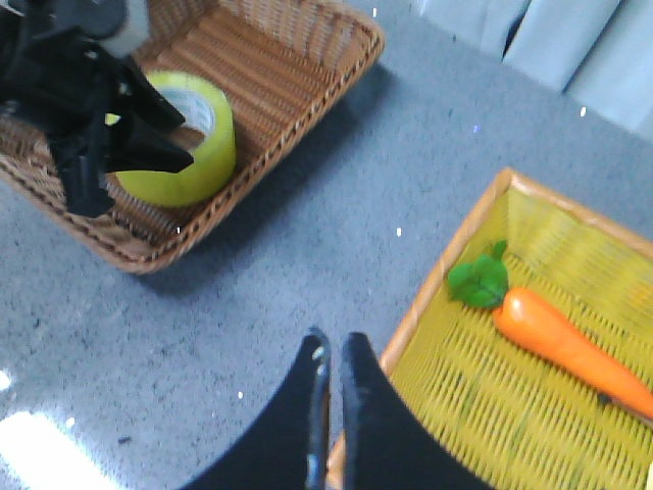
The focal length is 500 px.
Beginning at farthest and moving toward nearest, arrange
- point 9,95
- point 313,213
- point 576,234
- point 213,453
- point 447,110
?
1. point 447,110
2. point 313,213
3. point 576,234
4. point 213,453
5. point 9,95

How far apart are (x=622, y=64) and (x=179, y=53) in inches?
18.40

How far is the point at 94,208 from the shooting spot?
0.922 ft

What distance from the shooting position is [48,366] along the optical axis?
0.379 meters

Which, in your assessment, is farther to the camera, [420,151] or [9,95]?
[420,151]

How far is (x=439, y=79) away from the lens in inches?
22.53

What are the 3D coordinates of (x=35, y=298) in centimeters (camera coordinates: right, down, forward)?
(-23.7, 5.1, 40.4)

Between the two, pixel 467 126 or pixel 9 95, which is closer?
pixel 9 95

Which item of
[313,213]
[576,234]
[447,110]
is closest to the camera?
[576,234]

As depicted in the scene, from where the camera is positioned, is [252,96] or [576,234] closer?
[576,234]

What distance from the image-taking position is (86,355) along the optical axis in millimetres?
385

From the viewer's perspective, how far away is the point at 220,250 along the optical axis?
1.444 feet

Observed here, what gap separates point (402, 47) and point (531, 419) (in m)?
0.424

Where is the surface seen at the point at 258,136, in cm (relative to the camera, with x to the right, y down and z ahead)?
(-7.1, -9.7, 49.3)

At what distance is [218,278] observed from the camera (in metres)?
0.427

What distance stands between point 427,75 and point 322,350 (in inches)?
20.75

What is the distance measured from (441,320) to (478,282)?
0.139 ft

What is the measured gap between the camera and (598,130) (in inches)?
21.70

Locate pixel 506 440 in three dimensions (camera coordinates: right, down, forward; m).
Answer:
(0.130, 0.152, 0.372)

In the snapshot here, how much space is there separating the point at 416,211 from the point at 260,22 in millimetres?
283

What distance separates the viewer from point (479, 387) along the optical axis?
39.0cm

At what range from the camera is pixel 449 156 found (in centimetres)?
51.8

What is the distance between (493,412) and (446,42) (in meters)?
0.428
